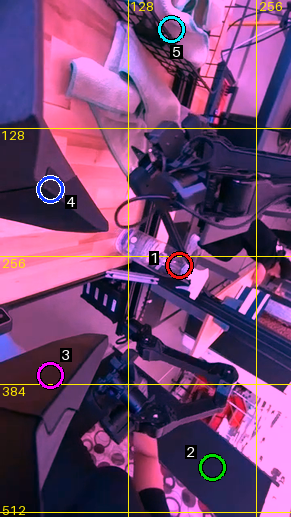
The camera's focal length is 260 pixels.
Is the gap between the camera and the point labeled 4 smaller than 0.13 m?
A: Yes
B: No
A
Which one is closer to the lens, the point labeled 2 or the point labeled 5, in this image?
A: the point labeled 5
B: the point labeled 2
A
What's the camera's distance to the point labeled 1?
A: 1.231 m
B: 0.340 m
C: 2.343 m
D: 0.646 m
D
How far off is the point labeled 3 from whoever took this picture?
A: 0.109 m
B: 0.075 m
B
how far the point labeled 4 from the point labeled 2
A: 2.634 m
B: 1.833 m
A
